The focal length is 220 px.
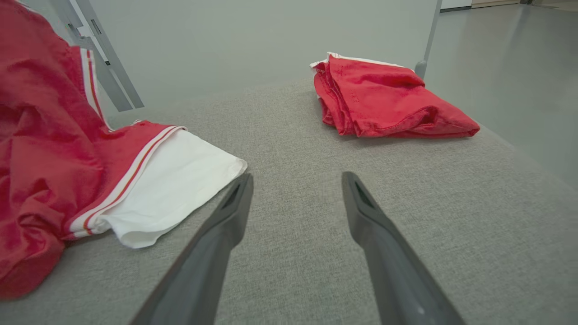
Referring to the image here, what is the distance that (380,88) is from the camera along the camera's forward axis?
0.910 ft

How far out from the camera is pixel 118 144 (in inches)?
10.68

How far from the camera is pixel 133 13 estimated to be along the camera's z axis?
21.56 inches

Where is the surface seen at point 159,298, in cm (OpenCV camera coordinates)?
(-3.2, 3.4, 5.4)

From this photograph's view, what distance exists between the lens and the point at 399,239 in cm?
7.2

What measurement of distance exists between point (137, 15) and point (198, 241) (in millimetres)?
717

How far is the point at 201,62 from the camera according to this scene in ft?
2.143

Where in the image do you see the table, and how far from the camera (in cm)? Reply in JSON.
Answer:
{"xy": [289, 198], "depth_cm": 20.1}

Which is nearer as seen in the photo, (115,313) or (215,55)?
(115,313)

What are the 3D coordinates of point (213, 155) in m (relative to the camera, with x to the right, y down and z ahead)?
(-0.082, -0.006, 0.249)

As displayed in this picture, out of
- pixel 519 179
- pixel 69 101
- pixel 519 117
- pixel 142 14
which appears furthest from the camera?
pixel 519 117

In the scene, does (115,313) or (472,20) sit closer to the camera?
(115,313)

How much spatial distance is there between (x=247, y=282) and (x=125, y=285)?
0.091 meters

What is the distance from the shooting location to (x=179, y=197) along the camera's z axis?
208 millimetres

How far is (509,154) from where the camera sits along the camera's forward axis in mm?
219

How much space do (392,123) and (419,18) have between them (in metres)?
0.694

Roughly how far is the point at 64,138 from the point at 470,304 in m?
0.378

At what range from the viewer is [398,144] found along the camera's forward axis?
244 mm
